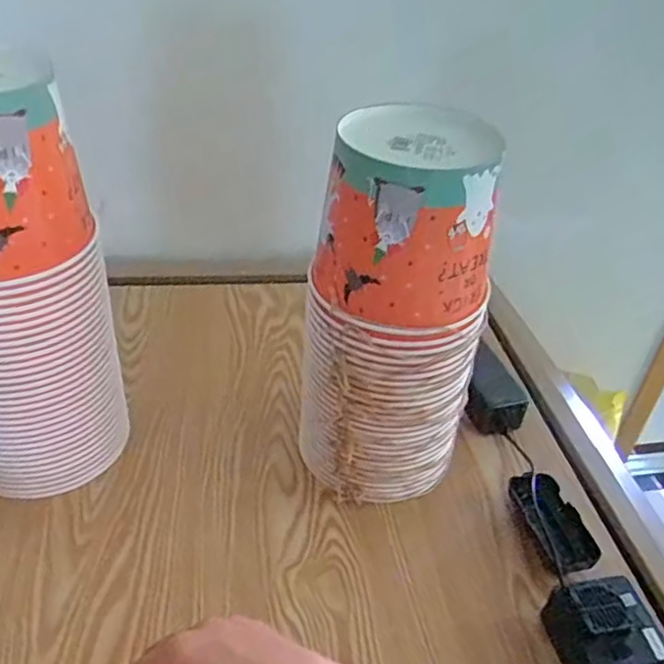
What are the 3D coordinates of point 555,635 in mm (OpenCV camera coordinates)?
(189, 256, 532)

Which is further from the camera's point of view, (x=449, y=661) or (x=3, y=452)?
(x=3, y=452)

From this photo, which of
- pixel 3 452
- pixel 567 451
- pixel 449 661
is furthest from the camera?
pixel 567 451

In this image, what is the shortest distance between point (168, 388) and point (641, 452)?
1.541 metres

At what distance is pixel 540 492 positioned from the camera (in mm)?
631

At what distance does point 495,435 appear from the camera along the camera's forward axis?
728 mm

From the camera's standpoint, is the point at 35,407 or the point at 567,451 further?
the point at 567,451

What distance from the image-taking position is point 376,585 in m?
0.577

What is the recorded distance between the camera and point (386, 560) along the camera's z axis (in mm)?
599

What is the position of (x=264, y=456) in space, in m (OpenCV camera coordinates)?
(-0.072, 0.135, 0.692)

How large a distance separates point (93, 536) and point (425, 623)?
0.312 meters

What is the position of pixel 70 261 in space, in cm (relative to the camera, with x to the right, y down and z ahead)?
(-21.4, -5.8, 53.5)

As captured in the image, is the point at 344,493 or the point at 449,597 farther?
the point at 344,493

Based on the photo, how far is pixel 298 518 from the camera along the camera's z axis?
631 millimetres

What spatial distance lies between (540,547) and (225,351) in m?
0.447

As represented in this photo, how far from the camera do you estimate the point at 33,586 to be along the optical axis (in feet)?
1.806

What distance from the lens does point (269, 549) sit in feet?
1.973

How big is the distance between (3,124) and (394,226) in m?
0.278

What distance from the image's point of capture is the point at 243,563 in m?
0.587

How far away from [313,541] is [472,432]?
0.766 ft

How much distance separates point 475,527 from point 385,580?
4.44 inches

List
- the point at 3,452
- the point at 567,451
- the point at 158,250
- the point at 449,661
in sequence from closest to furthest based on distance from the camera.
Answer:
the point at 449,661
the point at 3,452
the point at 567,451
the point at 158,250

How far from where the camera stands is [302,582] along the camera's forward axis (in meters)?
0.575
